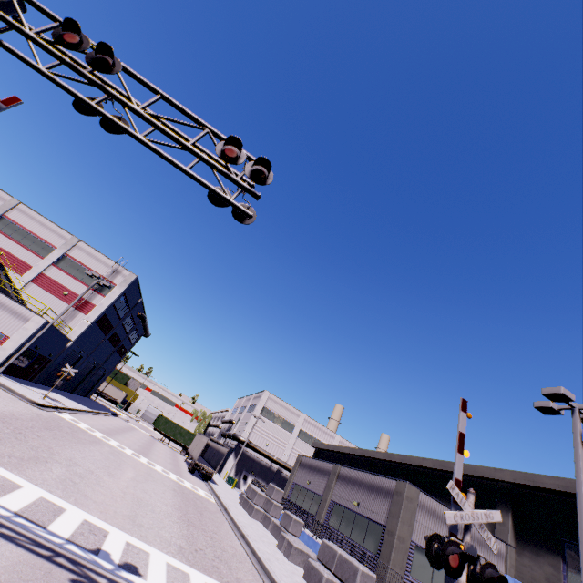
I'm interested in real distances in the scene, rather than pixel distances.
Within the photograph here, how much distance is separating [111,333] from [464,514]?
44.6 m

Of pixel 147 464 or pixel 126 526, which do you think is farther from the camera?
pixel 147 464

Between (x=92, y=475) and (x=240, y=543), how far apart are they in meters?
8.73

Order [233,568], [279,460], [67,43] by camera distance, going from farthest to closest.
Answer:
[279,460]
[233,568]
[67,43]

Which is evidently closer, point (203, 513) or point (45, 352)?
point (203, 513)

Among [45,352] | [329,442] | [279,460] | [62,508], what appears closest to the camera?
[62,508]

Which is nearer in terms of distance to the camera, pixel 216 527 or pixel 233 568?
pixel 233 568

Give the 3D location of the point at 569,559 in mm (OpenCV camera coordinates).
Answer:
(15223, 14675, 15945)

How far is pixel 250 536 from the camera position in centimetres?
1761

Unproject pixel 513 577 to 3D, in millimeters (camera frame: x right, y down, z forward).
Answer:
(13221, 17022, 17375)

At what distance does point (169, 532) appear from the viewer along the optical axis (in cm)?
1159

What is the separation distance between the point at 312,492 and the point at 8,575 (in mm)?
25028

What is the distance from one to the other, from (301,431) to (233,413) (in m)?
23.2

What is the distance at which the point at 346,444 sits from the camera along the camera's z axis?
2168 inches

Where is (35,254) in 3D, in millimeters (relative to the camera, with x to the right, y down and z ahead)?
(-29639, -4279, 33812)

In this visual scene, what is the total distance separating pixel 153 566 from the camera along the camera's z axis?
27.3 ft

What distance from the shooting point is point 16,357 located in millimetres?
22766

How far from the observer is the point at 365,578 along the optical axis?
13.5 metres

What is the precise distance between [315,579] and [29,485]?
43.7ft

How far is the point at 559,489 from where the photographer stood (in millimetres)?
17109

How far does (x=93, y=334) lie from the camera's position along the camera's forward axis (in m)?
36.0

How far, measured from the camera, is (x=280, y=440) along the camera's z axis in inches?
2009

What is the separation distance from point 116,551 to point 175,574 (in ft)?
6.36
